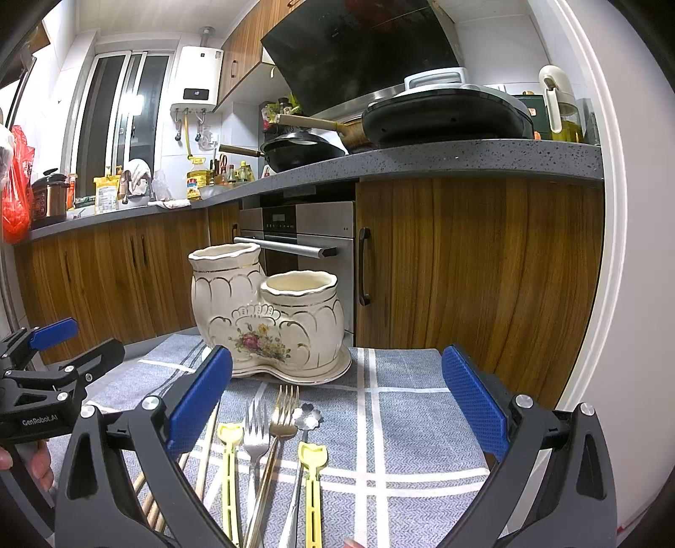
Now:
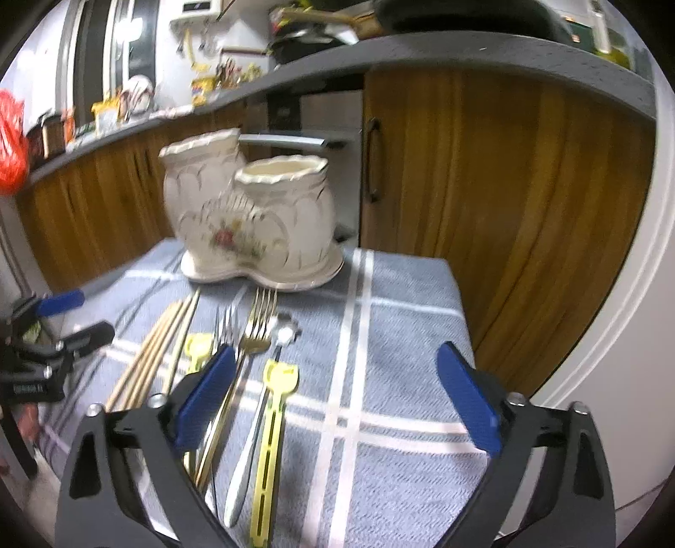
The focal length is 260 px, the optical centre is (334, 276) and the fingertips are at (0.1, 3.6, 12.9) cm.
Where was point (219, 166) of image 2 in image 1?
[246, 277]
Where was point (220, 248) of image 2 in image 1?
[244, 349]
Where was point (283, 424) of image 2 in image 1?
[321, 490]
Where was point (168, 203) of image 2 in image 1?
[195, 304]
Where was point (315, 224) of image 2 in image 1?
[331, 330]
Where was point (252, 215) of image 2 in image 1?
[279, 322]
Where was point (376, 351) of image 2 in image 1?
[389, 428]
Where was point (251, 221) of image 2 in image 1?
[278, 327]
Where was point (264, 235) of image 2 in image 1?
[289, 339]
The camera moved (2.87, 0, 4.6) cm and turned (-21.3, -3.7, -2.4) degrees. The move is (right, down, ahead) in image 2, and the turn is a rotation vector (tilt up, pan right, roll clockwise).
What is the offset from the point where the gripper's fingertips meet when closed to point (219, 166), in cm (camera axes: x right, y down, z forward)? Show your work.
Same point in image 1: (246, 277)
Lens distortion: too large to triangulate
Estimated depth ≈ 19.5 cm
Right of the camera ≈ -9.9 cm
Down from the camera ≈ -9.6 cm
From the fingertips = (right, down, depth) - fingertips = (-9.9, -9.6, 19.5) - (0.1, 3.6, 12.9) = (-10.0, -13.2, 6.6) cm
Is that point where the fingertips would close? no
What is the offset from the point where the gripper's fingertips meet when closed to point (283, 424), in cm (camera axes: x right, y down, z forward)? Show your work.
Same point in image 1: (321, 490)
Lens distortion: too large to triangulate
Estimated depth ≈ 14.6 cm
Right of the camera ≈ -3.3 cm
Down from the camera ≈ 9.6 cm
From the fingertips = (right, down, depth) - fingertips = (-3.3, 9.6, 14.6) - (0.1, 3.6, 12.9) = (-3.4, 6.0, 1.7) cm
Is that point where the fingertips would close? no
